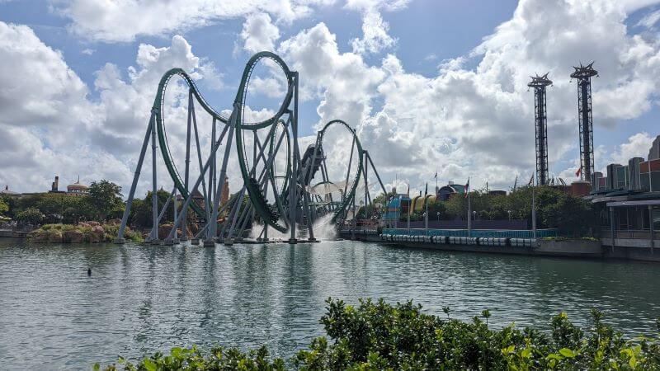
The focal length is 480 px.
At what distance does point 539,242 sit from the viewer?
62.7 m

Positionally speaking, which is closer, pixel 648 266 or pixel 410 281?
pixel 410 281

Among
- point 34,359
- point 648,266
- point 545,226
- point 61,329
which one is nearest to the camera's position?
point 34,359

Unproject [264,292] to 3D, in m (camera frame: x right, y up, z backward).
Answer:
(-4.30, -7.00, -31.75)

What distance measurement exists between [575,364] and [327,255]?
57228mm

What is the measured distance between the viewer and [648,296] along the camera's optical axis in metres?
31.2

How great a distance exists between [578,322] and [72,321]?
23.7 m

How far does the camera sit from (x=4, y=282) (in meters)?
34.9

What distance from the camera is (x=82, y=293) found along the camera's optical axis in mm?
30016

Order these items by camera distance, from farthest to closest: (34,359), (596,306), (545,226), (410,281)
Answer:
(545,226)
(410,281)
(596,306)
(34,359)

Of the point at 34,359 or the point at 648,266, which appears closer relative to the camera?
the point at 34,359

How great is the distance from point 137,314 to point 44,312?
4753mm

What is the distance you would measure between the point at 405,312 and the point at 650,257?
54.3 metres

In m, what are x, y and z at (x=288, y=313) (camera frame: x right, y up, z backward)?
(-2.12, -6.53, -24.67)

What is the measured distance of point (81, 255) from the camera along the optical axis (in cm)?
5972

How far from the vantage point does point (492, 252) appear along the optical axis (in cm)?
6938

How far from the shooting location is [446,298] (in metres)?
29.5

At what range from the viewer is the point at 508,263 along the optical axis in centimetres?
5438

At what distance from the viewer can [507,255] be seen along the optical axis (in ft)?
214

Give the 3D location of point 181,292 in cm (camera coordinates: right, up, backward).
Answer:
(-968, -694, -3147)

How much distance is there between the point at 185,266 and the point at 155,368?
140 feet

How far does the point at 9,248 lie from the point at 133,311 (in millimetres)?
59700

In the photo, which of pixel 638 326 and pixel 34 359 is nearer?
pixel 34 359
